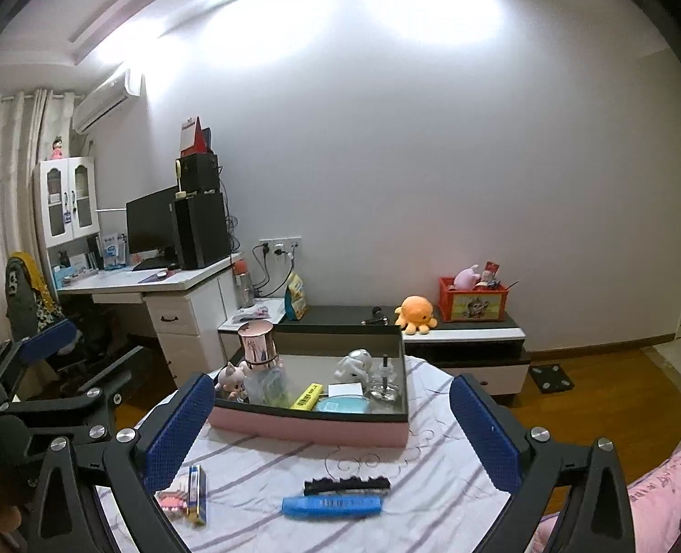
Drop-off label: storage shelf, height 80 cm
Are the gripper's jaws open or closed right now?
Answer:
The gripper is open.
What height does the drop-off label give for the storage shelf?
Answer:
The label gives a height of 80 cm.
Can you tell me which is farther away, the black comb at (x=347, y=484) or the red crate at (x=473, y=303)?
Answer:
The red crate
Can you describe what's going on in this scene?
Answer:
A gripper is reaching over a table with a pale patterned cloth, where an open pink box holds various small items and a few more lie in front of it. Behind the table is a plain wall with a low cabinet carrying an orange octopus toy and a red container. To the left is a white desk with a monitor and black speakers, with an air conditioner high on the wall.
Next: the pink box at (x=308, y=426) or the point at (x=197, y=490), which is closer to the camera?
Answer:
The point at (x=197, y=490)
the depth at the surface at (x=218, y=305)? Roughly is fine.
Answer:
About 1.3 m
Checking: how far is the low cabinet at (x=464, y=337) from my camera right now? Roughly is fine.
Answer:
About 1.1 m
